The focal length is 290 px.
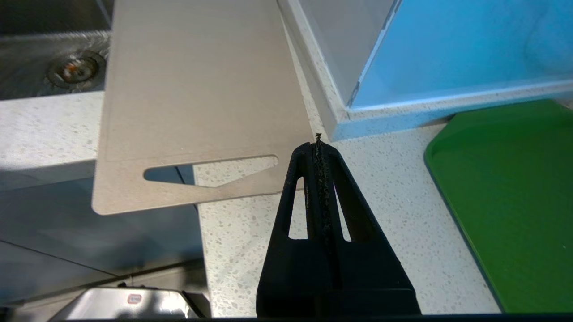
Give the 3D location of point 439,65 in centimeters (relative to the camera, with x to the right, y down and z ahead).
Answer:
(14.9, -9.5, 28.2)

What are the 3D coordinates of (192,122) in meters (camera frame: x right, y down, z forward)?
(-0.109, -0.045, 0.329)

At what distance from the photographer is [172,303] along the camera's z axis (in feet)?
2.42

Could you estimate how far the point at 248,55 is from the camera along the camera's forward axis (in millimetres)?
390

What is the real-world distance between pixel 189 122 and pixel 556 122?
488 mm

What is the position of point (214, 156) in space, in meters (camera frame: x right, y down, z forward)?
(-0.080, -0.005, 0.312)

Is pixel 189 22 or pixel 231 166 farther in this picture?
pixel 189 22

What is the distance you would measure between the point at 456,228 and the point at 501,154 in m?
0.14

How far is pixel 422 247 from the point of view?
293 millimetres

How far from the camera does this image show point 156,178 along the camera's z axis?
0.30 meters

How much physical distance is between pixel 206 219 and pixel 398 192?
209 mm

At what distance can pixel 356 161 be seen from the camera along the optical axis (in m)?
0.34

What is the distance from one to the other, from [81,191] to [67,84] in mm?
373

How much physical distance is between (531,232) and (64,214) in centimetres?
60.3

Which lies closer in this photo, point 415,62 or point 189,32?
point 415,62

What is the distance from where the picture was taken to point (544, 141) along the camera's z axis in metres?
0.39

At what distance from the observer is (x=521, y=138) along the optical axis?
38.5 centimetres

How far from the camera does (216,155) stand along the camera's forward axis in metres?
0.31

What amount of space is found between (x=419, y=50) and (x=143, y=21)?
362 millimetres

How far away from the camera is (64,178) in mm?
322
